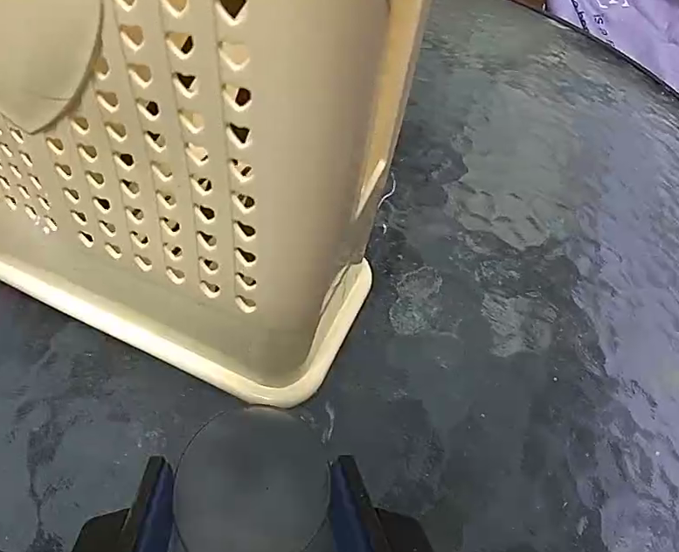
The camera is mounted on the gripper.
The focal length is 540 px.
When you look at this photo, can you tell me which of the two, the point at (328, 30) or the point at (598, 524), is positioned farther away from the camera that took it?
Answer:
the point at (598, 524)
What's the distance to the point at (111, 78) from the camera position? (Unit: mm) Roughly is fine.
Answer:
approx. 81 millimeters
How far does the point at (457, 262) lie from the point of view of this shot? (Unit: mm) Roughly is fine.
Answer:
approx. 188 millimeters
Is it the point at (661, 161) or the point at (162, 254) that's farther from the camera?
Answer:
the point at (661, 161)
I want to know how far the point at (585, 368) is from the camera. (Unit: mm) Roughly is fine.
Answer:
approx. 165 millimeters
Based on this photo, what's the distance between the point at (162, 254) and the point at (661, 161)? (Unit: mm) Roughly is fine.
Answer:
approx. 291 millimeters
